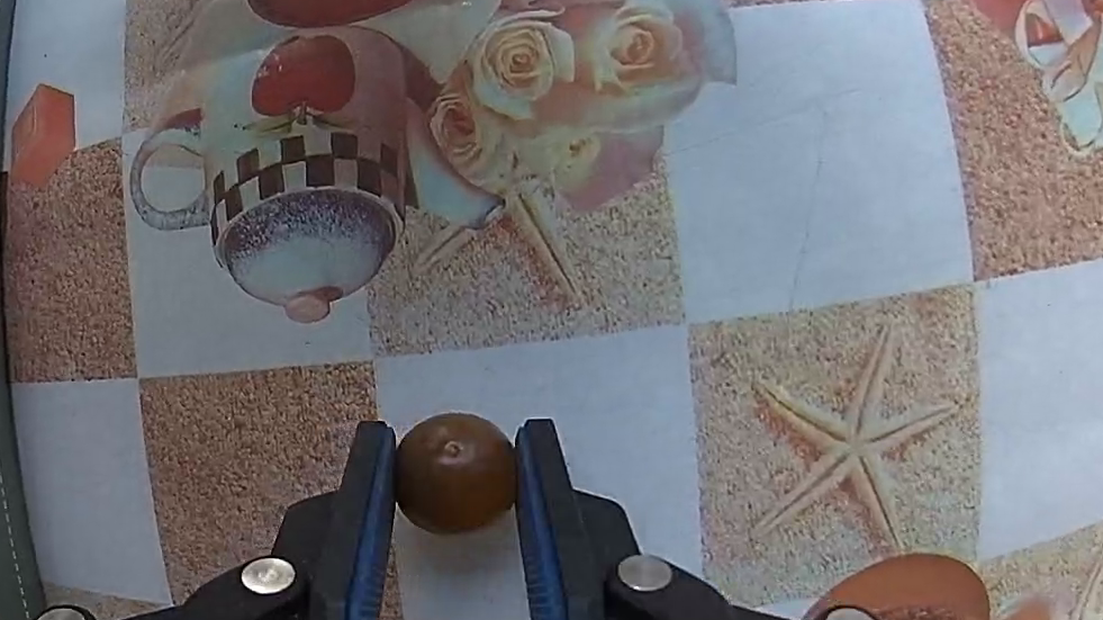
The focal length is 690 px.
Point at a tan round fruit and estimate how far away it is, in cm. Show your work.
Position in the image: (458, 464)
Endpoints: (456, 413), (456, 532)
Apparent span = 532 - 413 = 119 px
Real span: about 2.1 cm
Distance = focal length * real span / apparent span = 690 * 2.1 / 119 = 12.2 cm
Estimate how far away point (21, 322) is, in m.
0.17
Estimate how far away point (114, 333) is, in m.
0.17
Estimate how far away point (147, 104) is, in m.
0.17
